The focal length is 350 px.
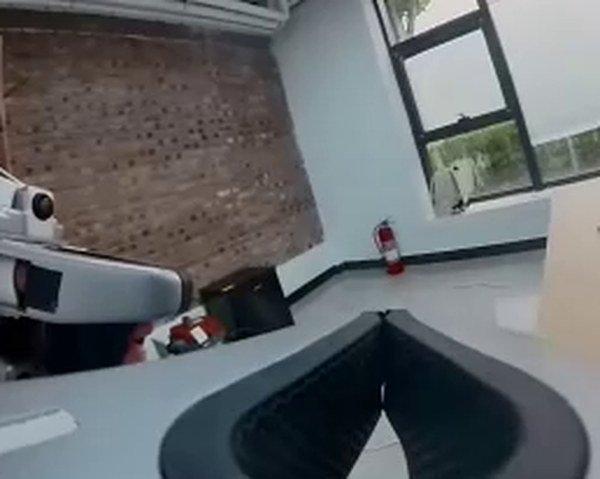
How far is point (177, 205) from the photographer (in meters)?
2.555

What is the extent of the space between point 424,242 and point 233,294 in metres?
1.620

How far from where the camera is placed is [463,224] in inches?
103.46

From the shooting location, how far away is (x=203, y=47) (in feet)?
8.871

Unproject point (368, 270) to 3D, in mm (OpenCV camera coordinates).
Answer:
(650, 317, 3405)

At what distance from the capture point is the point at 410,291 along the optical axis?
8.516 feet

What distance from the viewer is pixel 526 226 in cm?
227.9

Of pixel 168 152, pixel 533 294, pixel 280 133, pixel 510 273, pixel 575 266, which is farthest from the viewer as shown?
pixel 280 133

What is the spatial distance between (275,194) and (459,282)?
1748 millimetres

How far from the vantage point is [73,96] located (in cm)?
202.7

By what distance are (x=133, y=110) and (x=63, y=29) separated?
2.413ft

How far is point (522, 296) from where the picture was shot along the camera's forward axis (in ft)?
6.051

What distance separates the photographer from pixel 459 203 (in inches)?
102.45

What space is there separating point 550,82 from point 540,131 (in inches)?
15.58

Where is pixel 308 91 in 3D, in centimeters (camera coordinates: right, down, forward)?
(4.2, -140.5, 317.9)

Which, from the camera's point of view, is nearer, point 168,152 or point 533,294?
point 533,294

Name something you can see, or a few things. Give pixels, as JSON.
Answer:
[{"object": "brick wall", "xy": [54, 136]}]
